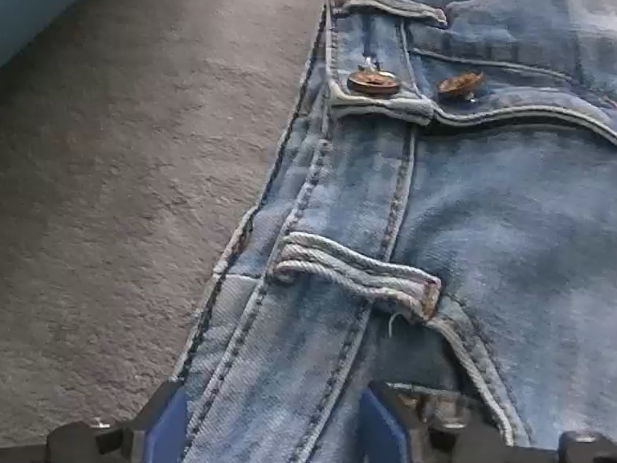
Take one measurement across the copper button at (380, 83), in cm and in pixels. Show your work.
Physical span ≈ 1.9 cm
Edges: (348, 77), (399, 87)
Span in the image = √((399 - 348)² + (87 - 77)²) = 52 px
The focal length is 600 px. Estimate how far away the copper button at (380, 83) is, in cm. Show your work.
Depth = focal length × physical span / span in the image = 600 × 1.9 / 52 = 21.9 cm
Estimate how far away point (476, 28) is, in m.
0.219
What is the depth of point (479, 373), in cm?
15.3
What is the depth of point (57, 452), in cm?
9.1
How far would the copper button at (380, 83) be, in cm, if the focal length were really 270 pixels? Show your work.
Depth = focal length × physical span / span in the image = 270 × 1.9 / 52 = 9.9 cm
